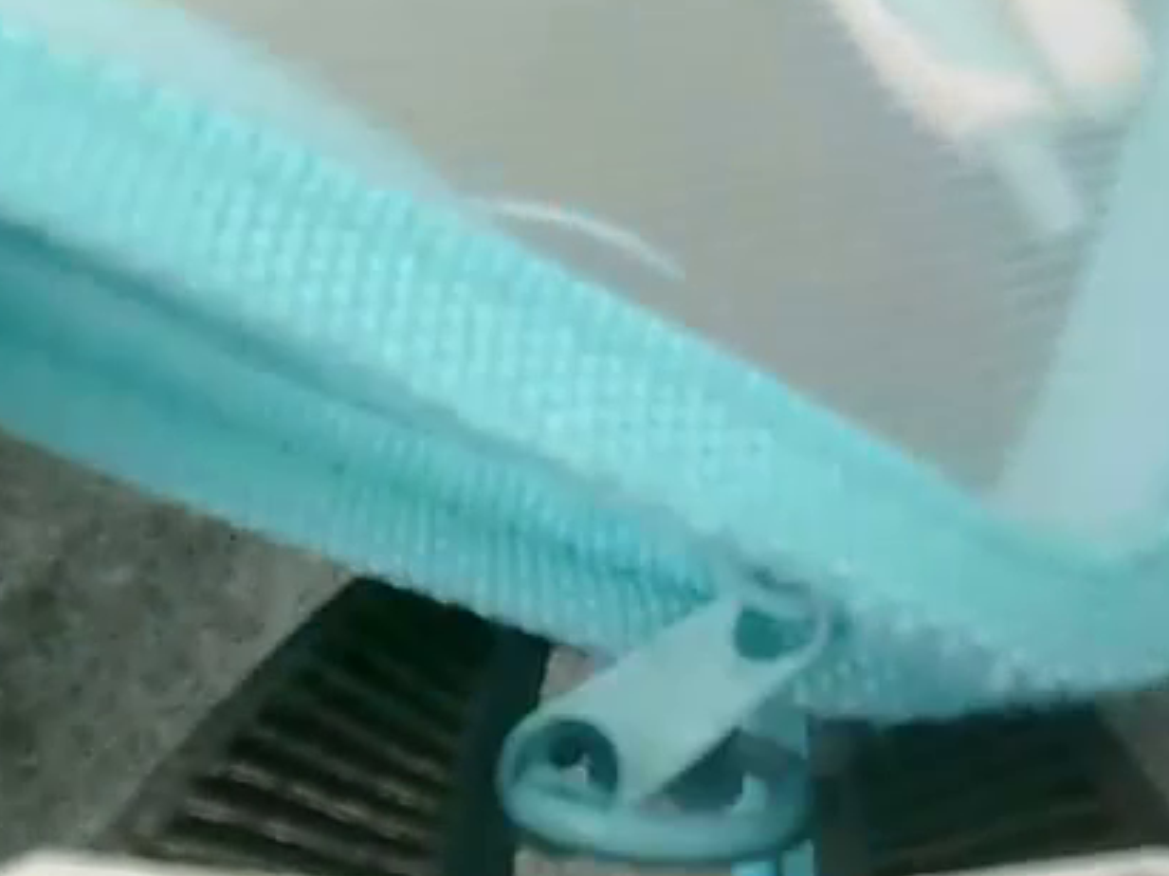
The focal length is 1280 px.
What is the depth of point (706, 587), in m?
0.090
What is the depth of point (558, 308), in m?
0.084
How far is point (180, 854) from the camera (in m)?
0.076
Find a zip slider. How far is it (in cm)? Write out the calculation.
Pixel: (647, 766)
Opposite edges: (645, 863), (672, 626)
Apparent size = sqrt((672 - 645)^2 + (863 - 626)^2) = 239 px
Actual size ≈ 1.6 cm
Distance from the camera = focal length * actual size / apparent size = 1280 * 1.6 / 239 = 8.6 cm
